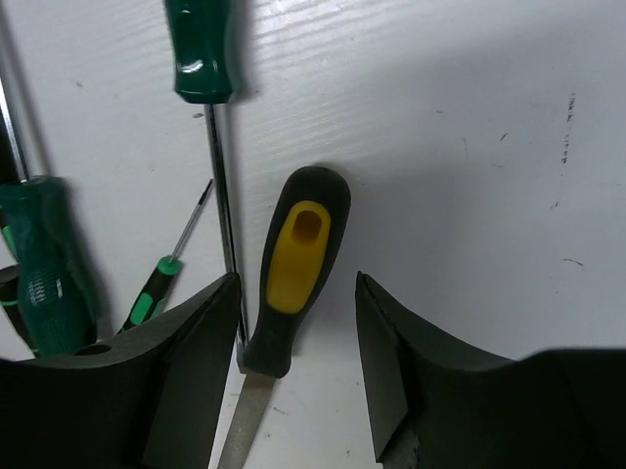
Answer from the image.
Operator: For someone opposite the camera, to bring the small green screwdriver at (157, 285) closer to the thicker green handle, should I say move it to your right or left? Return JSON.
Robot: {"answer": "right"}
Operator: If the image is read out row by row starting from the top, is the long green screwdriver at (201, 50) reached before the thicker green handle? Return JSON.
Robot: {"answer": "yes"}
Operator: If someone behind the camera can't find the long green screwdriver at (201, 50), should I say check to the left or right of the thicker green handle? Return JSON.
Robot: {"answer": "right"}
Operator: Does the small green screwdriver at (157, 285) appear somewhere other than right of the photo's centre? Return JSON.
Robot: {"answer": "yes"}
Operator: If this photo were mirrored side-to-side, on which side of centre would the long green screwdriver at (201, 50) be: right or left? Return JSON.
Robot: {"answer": "right"}
